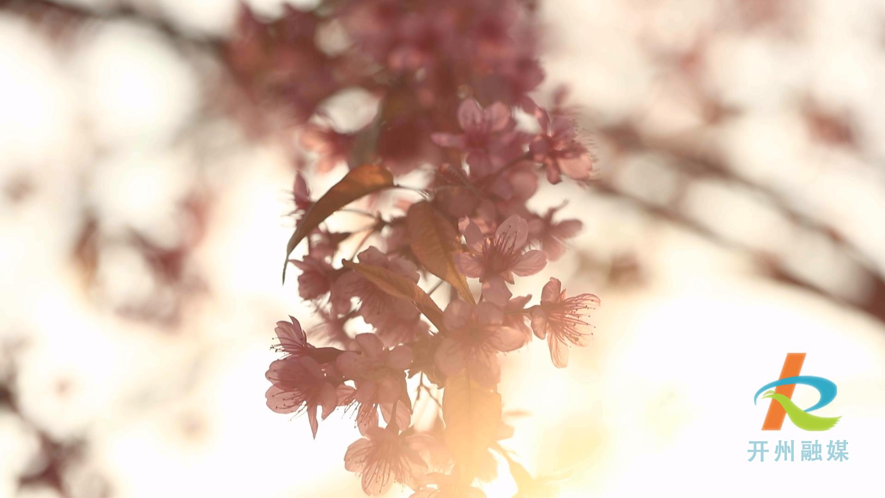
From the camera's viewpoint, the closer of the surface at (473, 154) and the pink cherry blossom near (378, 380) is the pink cherry blossom near (378, 380).
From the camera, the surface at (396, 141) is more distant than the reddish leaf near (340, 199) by 53mm.
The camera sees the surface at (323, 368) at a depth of 178mm.
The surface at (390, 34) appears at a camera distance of 269mm.
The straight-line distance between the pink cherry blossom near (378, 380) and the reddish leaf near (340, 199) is 52mm.
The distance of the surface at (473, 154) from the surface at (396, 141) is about 42mm.
